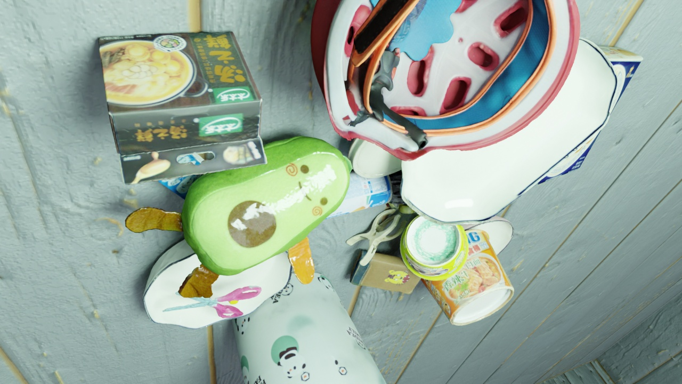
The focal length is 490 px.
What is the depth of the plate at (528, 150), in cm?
56.9
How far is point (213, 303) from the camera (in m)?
0.67
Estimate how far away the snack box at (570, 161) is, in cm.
66.1
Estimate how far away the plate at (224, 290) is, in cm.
68.6
